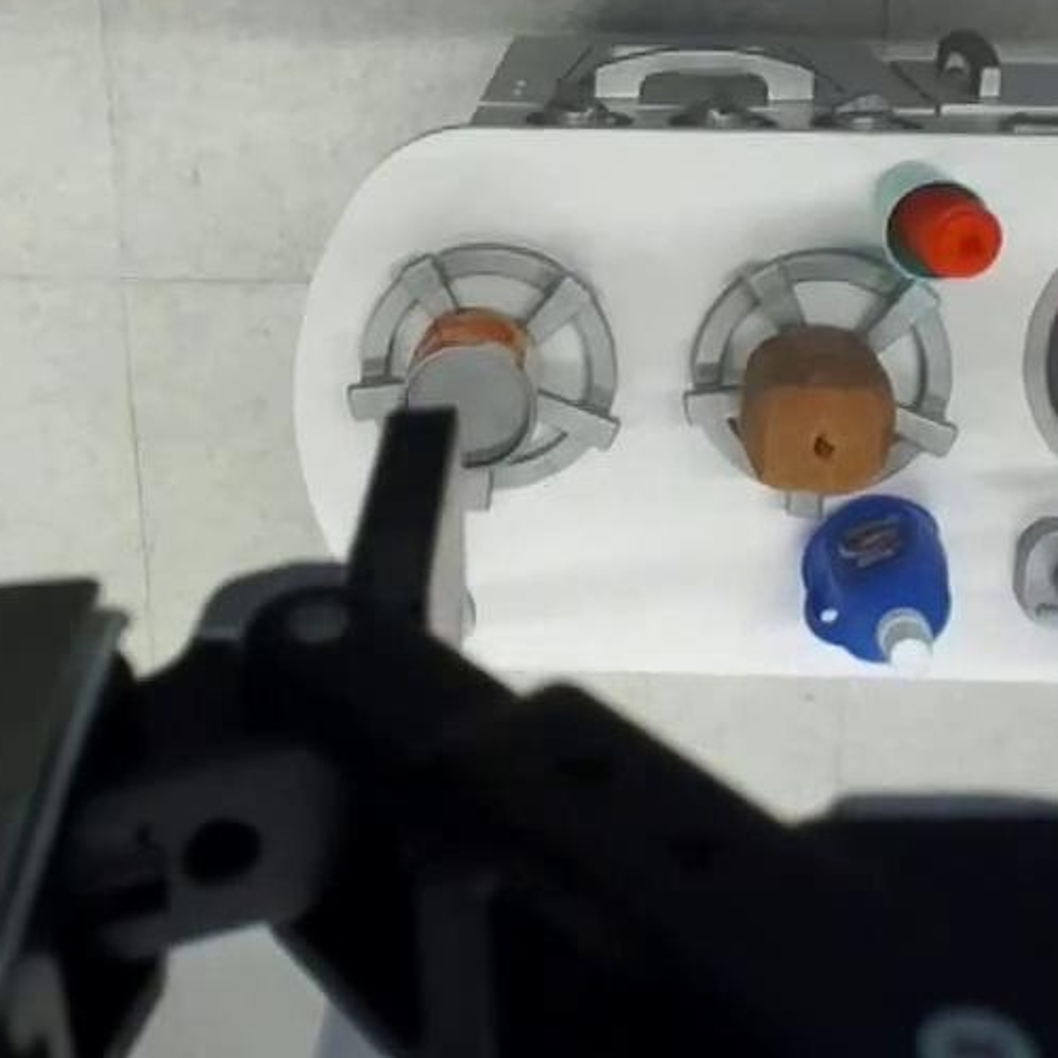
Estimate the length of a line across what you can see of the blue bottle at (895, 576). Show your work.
Physical span ≈ 7.4 cm
Edge pixels: (805, 581), (948, 574)
Span in pixels = √((948 − 805)² + (581 − 574)²) = 143 px
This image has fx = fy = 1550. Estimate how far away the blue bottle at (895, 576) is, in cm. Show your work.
Depth = focal length × physical span / span in pixels = 1550 × 7.4 / 143 = 80.2 cm
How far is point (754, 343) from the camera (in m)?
0.799
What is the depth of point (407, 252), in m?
0.795
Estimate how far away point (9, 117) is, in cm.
124.8
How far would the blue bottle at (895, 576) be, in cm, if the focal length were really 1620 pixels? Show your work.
Depth = focal length × physical span / span in pixels = 1620 × 7.4 / 143 = 83.8 cm
